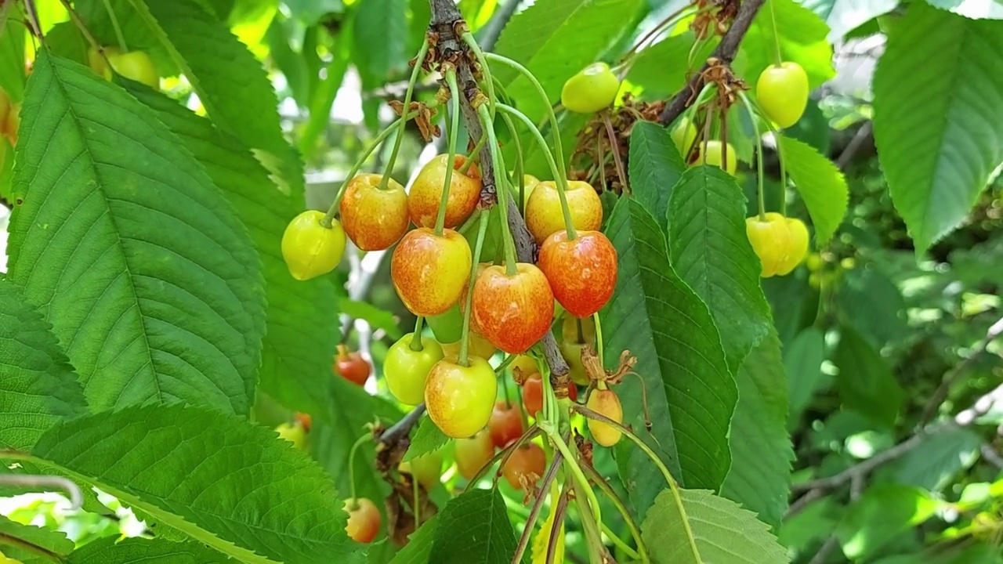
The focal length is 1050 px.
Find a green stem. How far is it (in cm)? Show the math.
Position in the image: (470, 291)
Edges: (461, 365), (483, 213)
Size in the image = √((483 - 461)² + (365 - 213)²) = 154 px
Physical size ≈ 3.6 cm
Distance from the camera = focal length · physical size / size in the image = 1050 · 3.6 / 154 = 24.5 cm
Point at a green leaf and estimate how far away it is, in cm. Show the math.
Position in the image: (132, 249)
Edges: (35, 63), (222, 409)
Size in the image = √((222 - 35)² + (409 - 63)²) = 393 px
Physical size ≈ 9.8 cm
Distance from the camera = focal length · physical size / size in the image = 1050 · 9.8 / 393 = 26.2 cm
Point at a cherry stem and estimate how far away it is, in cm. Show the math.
Position in the image: (451, 150)
Edges: (441, 234), (455, 70)
Size in the image = √((455 - 441)² + (234 - 70)²) = 165 px
Physical size ≈ 3.8 cm
Distance from the camera = focal length · physical size / size in the image = 1050 · 3.8 / 165 = 24.2 cm
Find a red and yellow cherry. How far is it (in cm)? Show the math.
Position in the image: (512, 306)
Edges: (505, 267), (518, 352)
Size in the image = √((518 - 505)² + (352 - 267)²) = 86 px
Physical size ≈ 1.9 cm
Distance from the camera = focal length · physical size / size in the image = 1050 · 1.9 / 86 = 23.2 cm
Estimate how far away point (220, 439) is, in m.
0.219
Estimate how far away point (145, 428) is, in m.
0.210
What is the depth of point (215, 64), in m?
0.343
